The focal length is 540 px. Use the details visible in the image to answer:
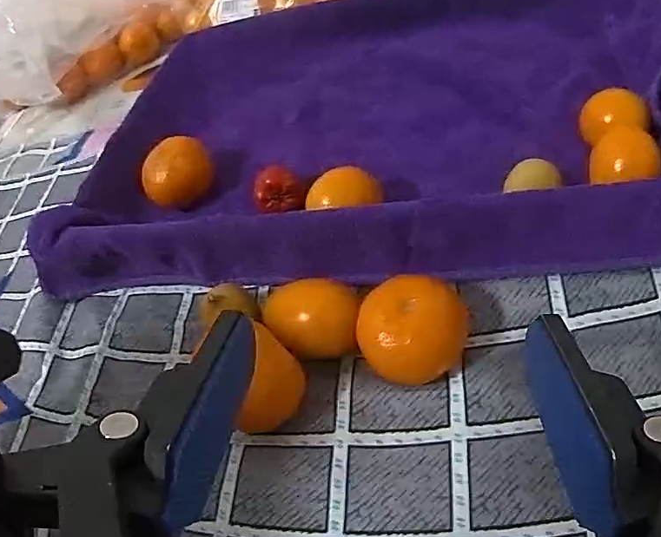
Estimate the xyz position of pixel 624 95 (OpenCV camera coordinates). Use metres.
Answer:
(0.131, -0.074, 0.204)

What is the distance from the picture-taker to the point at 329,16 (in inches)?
13.48

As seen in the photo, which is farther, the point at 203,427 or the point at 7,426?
the point at 7,426

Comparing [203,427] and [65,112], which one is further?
[65,112]

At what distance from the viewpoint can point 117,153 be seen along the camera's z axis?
307 mm

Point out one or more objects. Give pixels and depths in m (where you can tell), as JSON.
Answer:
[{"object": "purple terry towel tray", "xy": [380, 81], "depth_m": 0.315}, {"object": "small yellow-green fruit", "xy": [229, 303]}]

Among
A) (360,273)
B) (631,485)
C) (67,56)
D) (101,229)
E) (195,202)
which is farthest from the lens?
(67,56)

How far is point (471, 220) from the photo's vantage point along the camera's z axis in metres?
0.196

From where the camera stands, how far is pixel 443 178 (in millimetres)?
249

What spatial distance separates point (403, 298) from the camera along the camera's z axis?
187mm

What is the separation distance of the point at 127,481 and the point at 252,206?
21.3 centimetres

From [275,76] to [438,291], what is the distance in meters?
0.234

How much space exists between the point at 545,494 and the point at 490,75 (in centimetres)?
22.8

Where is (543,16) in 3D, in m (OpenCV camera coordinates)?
(0.137, -0.161, 0.299)

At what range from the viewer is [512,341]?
19.4cm

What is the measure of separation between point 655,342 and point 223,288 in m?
0.173

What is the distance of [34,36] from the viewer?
36.3cm

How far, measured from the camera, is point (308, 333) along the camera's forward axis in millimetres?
200
